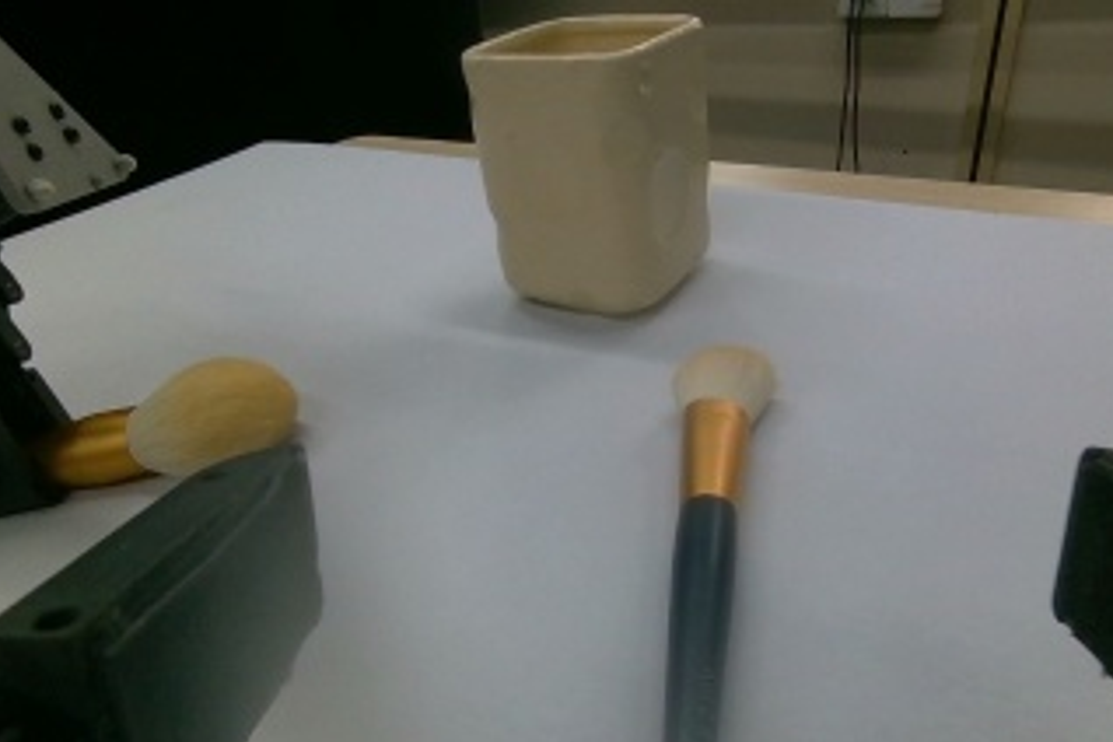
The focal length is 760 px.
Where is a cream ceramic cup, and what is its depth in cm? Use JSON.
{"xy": [586, 89], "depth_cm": 27.5}
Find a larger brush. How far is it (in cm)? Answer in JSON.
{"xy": [726, 376], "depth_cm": 25.7}
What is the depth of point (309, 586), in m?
0.083
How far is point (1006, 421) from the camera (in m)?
0.251
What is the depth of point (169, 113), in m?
1.090
